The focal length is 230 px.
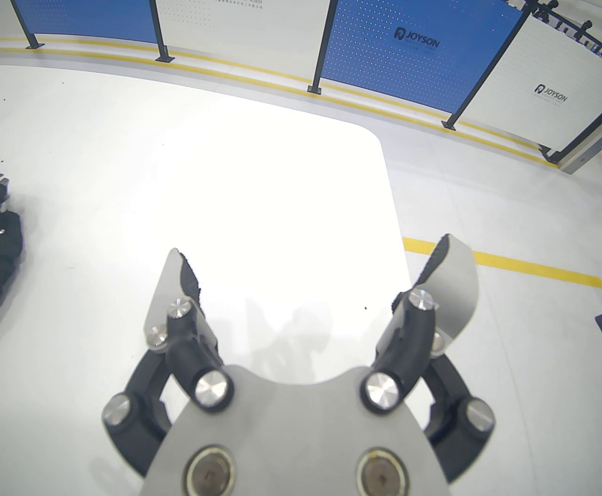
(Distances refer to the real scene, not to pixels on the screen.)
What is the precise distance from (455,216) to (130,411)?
1847 millimetres

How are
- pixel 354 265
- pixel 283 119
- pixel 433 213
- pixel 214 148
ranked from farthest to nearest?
pixel 433 213, pixel 283 119, pixel 214 148, pixel 354 265

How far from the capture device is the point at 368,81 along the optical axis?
6.925ft

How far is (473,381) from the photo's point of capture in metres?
0.928

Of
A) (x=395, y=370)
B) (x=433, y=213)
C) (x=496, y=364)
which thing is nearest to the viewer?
(x=395, y=370)

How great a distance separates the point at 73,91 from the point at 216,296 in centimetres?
44.4

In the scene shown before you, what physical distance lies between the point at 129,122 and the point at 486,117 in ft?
9.656

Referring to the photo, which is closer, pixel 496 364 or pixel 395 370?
pixel 395 370

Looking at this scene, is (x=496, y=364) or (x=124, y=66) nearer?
(x=496, y=364)

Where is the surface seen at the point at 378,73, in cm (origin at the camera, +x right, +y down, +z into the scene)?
(72.9, -154.0, 204.3)

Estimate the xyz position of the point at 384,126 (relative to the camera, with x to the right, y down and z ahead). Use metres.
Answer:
(0.784, -1.042, 2.057)

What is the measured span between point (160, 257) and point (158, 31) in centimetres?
286.1

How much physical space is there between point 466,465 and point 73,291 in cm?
28.0

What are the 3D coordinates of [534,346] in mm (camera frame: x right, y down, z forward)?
(1201, 557, 1058)

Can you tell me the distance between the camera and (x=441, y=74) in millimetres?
1924

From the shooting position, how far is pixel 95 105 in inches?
12.84

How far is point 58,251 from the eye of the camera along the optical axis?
0.663 feet

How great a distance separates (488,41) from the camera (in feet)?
5.402

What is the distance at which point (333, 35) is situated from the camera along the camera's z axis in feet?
6.125

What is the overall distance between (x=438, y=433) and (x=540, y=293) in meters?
1.868

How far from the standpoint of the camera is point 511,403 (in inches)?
35.07

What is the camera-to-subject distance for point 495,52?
1.697 meters

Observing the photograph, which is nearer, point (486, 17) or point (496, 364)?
point (496, 364)
